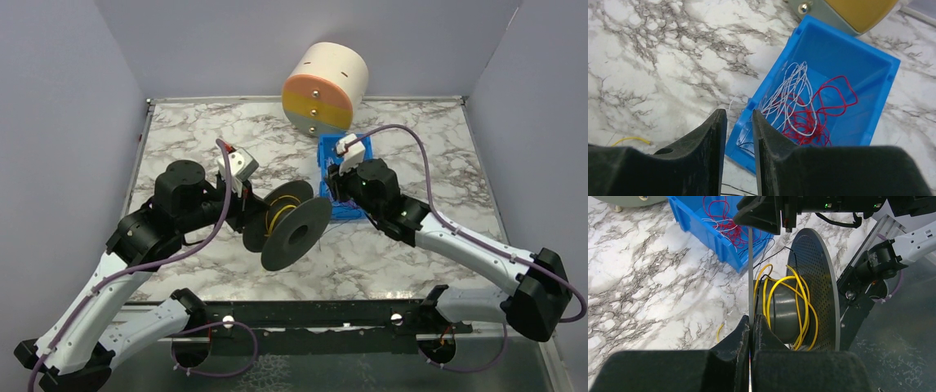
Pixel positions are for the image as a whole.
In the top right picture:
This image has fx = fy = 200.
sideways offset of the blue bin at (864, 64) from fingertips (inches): right 7.6
